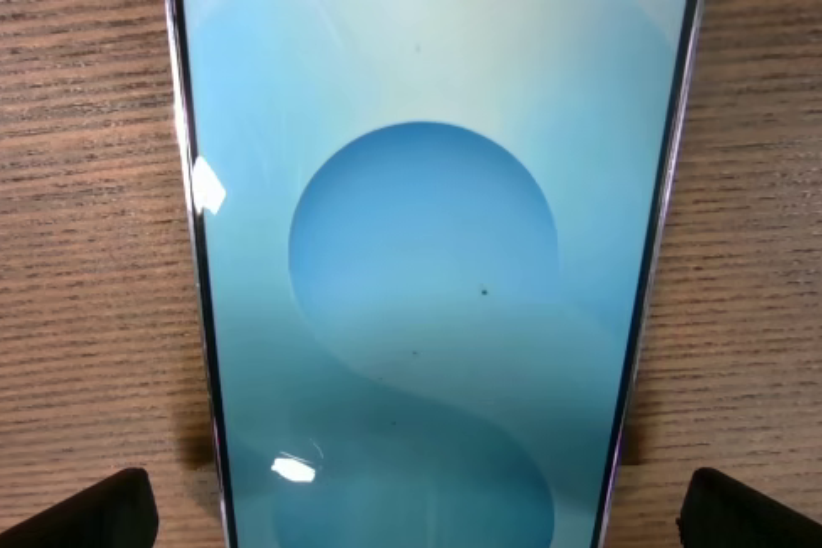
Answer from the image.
Distance the end effector must still advance to draw even with the phone at pixel (428,140)?
about 11 mm
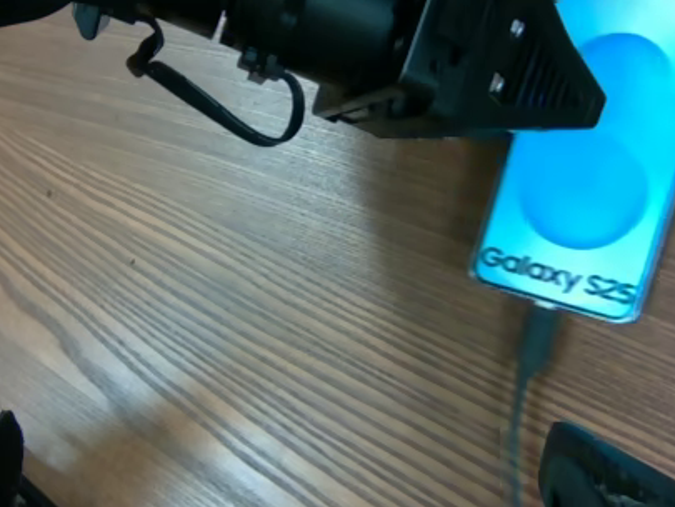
Distance the end effector must still advance to draw even with the phone at pixel (592,180)?
about 161 mm
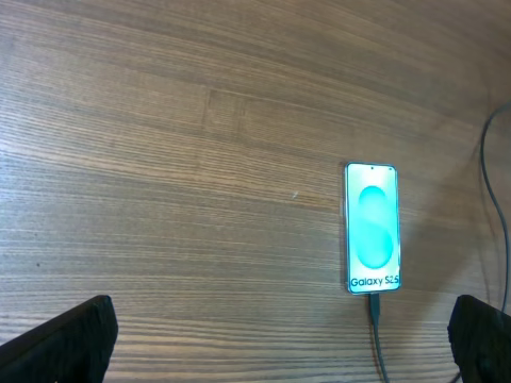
Distance the end effector must still advance to draw even with the phone at pixel (372,179)?
about 294 mm
